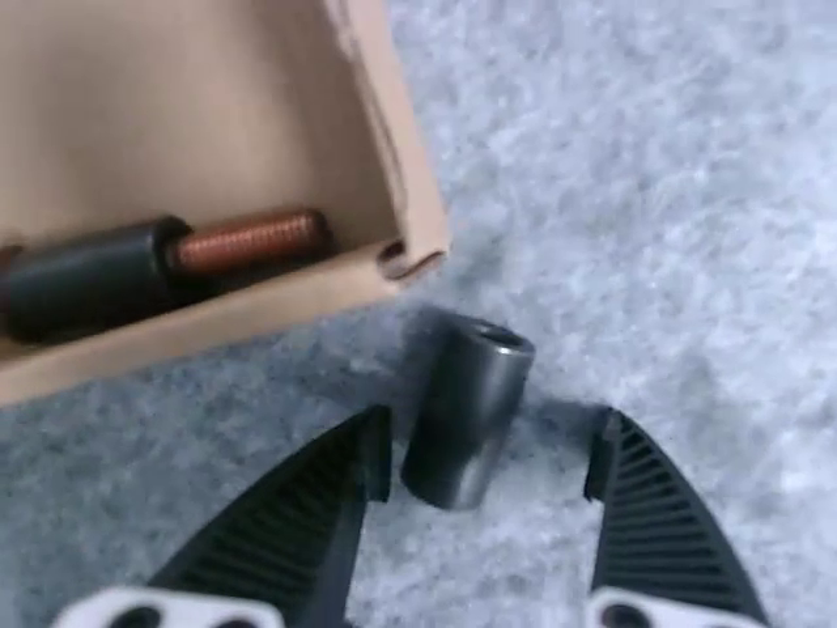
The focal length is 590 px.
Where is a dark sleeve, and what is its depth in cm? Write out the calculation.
Position in the image: (467, 412)
Opposite edges: (441, 508), (492, 323)
Size in the image = √((492 − 441)² + (508 − 323)²) = 192 px
Physical size ≈ 3.8 cm
Depth = focal length × physical size ÷ size in the image = 590 × 3.8 ÷ 192 = 11.7 cm
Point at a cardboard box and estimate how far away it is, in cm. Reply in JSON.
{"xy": [394, 131], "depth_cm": 7.0}
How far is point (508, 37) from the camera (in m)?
0.109
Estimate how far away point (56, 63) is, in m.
0.123
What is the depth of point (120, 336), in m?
0.078
